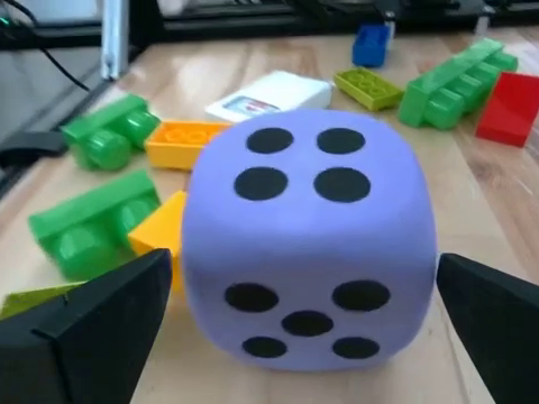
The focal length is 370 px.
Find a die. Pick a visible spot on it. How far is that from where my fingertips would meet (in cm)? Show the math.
Where the fingertips would meet: pixel (308, 266), depth ~ 10.9 cm
Die: pixel (310, 236), depth ~ 9.1 cm
Forward = object depth - fingertip depth = 9.1 - 10.9 = -1.8 cm
Right of the fingertips ~ -0.1 cm
Down from the fingertips ~ -1.0 cm
Distance = sqrt(forward**2 + right**2 + down**2) = sqrt((-1.8)**2 + (-0.1)**2 + (-1.0)**2) = 2.1 cm
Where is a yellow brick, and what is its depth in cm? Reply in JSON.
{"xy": [157, 231], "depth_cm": 15.7}
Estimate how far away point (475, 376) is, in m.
0.143
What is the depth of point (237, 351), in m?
0.127
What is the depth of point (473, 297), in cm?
9.1
